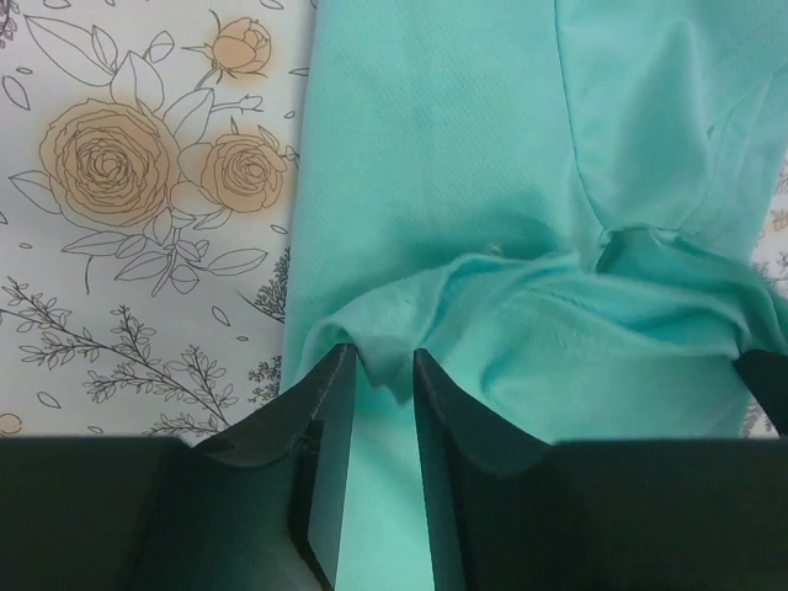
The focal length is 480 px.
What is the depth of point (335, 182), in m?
0.17
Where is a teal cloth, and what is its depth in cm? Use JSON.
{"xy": [537, 181], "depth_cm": 17.1}
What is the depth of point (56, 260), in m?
0.15
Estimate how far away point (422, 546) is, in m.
0.20
